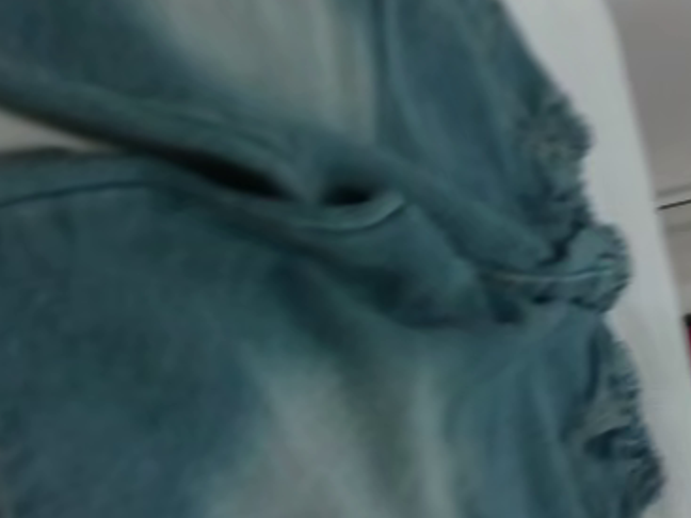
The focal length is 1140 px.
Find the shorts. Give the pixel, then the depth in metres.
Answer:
[283,407], 0.290 metres

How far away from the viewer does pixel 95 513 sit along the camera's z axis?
218mm

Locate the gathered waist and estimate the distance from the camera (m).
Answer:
[603, 387], 0.547 m

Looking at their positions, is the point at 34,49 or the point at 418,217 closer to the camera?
the point at 34,49

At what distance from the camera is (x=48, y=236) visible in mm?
225

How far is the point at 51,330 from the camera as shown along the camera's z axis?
220 millimetres

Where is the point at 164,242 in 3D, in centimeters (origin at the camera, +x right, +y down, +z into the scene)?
(-4.2, -0.4, 26.4)

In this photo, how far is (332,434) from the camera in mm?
314

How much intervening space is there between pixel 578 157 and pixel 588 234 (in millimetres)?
79

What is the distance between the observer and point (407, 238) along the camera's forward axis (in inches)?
14.15

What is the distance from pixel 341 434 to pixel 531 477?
16.3 cm

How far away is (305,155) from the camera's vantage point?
31.8 centimetres

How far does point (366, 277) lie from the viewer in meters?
0.350

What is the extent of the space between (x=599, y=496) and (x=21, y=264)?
1.207ft

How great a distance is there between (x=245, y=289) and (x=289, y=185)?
0.101ft

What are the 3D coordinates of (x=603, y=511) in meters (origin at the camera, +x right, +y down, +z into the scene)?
(0.114, 0.113, 0.522)

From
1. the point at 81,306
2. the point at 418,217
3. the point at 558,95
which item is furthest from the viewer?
the point at 558,95

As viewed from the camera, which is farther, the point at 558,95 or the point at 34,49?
the point at 558,95

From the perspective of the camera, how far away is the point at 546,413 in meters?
0.491
